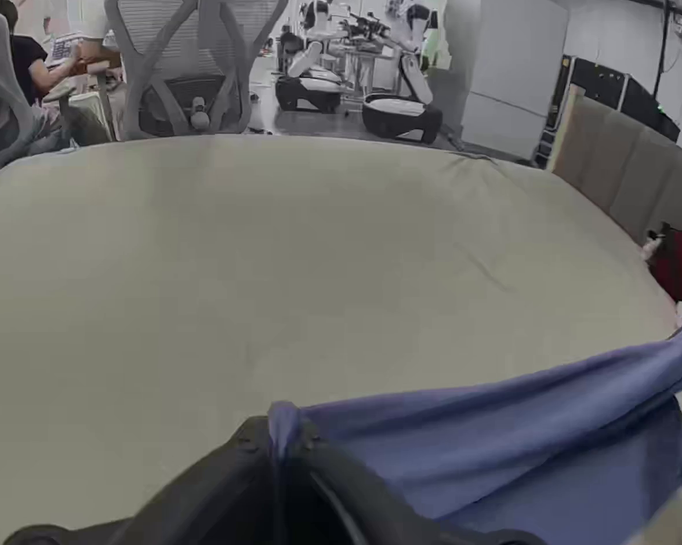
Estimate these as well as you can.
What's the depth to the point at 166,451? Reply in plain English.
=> Close to 21.2 cm.
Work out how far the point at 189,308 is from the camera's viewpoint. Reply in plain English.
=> It's roughly 33.9 cm from the lens.
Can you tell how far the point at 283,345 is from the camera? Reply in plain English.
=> The camera is 32.6 cm from the point at 283,345.
